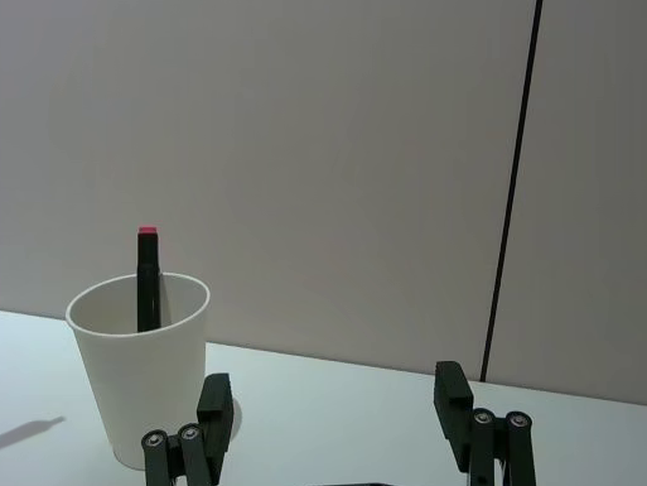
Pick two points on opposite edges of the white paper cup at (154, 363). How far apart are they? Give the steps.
True size ≈ 7.2 cm
Edges: (91, 386), (204, 346)
Size in the image = sqrt((204 - 91)^2 + (386 - 346)^2) = 120 px
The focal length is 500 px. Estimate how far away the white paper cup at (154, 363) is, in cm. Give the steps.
Depth = focal length * true size / size in the image = 500 * 7.2 / 120 = 30.0 cm
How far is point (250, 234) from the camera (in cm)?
44.5
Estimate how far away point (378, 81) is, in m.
0.373
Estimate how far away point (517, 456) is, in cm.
13.3
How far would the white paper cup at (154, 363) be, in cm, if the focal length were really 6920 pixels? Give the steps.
Depth = focal length * true size / size in the image = 6920 * 7.2 / 120 = 415.2 cm
